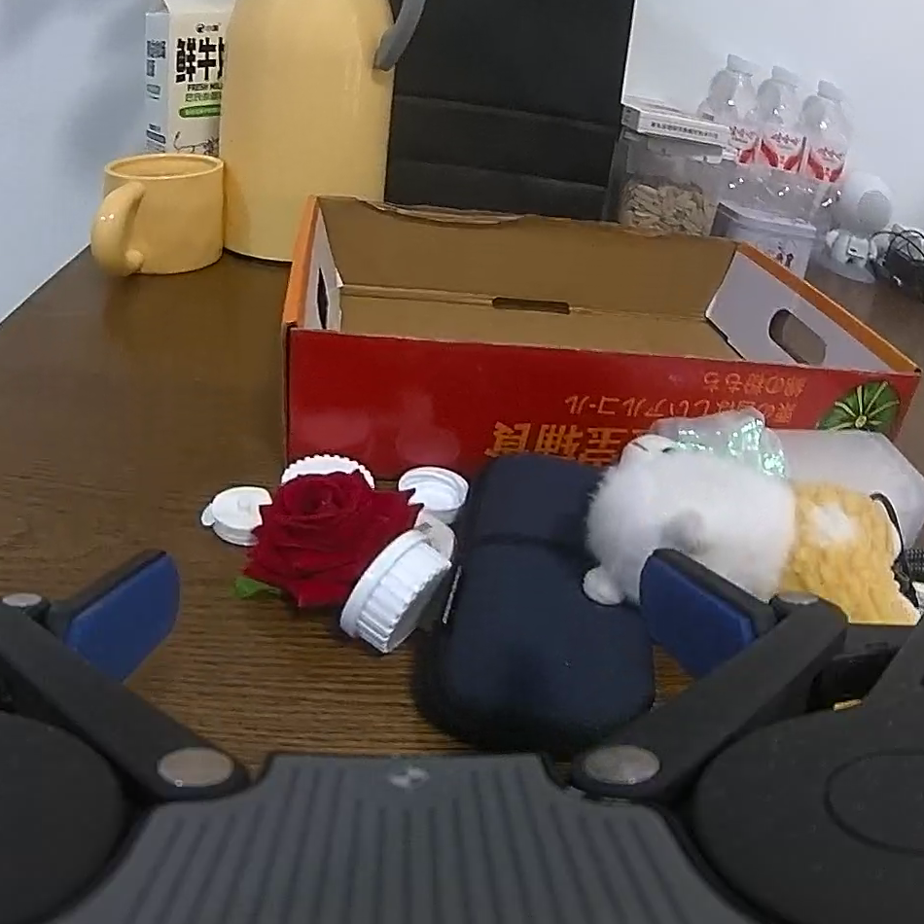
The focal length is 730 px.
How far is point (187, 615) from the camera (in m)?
0.238
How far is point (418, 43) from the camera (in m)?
0.633
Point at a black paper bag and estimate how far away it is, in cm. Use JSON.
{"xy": [510, 75], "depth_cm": 64.2}
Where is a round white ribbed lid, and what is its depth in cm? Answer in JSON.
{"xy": [385, 602], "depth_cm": 21.5}
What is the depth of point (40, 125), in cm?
75.5
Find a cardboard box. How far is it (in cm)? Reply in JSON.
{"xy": [698, 335], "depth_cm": 51.9}
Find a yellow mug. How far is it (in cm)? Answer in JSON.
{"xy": [159, 220], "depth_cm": 50.4}
